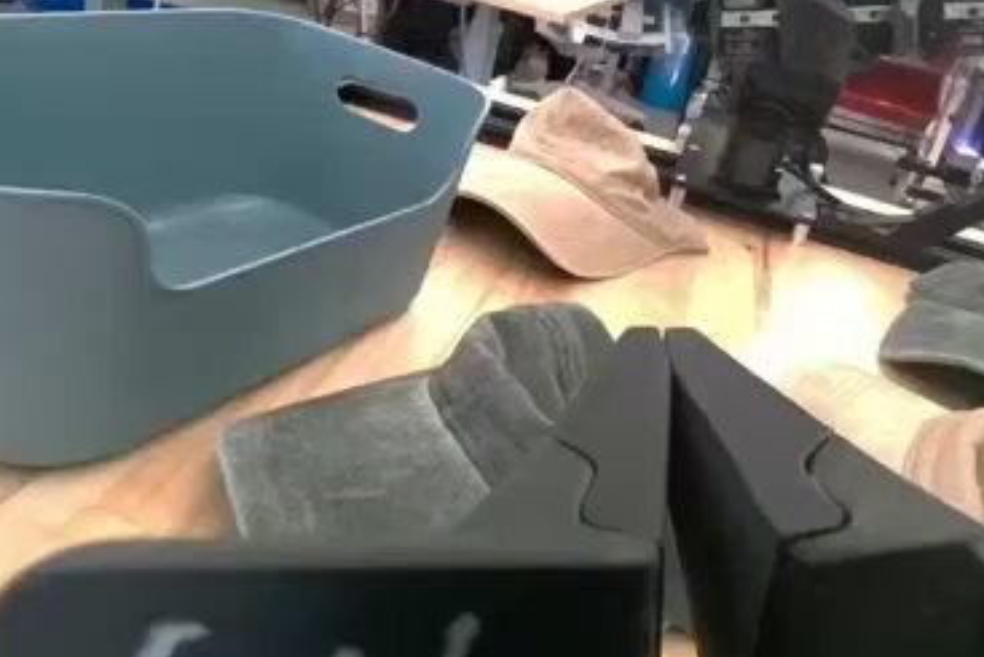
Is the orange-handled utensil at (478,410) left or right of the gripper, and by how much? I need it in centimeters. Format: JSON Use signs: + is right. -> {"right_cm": null}
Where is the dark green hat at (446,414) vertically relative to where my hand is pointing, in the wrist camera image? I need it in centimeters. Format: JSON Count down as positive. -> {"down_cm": 12.1}
